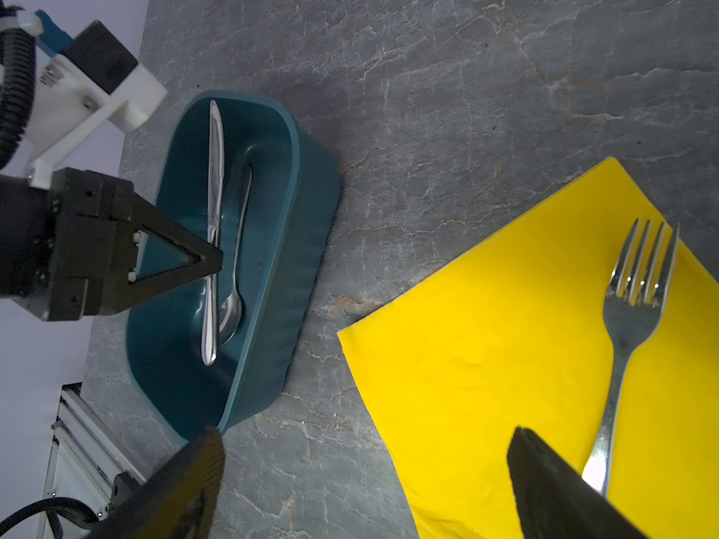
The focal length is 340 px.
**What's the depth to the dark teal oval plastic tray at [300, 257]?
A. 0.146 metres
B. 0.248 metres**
B

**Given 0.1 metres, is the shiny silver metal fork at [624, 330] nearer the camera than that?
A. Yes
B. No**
B

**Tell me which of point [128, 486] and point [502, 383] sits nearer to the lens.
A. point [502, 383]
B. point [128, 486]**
A

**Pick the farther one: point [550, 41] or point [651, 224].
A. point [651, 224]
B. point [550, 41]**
B

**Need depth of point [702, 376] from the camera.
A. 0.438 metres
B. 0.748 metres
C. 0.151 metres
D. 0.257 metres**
C

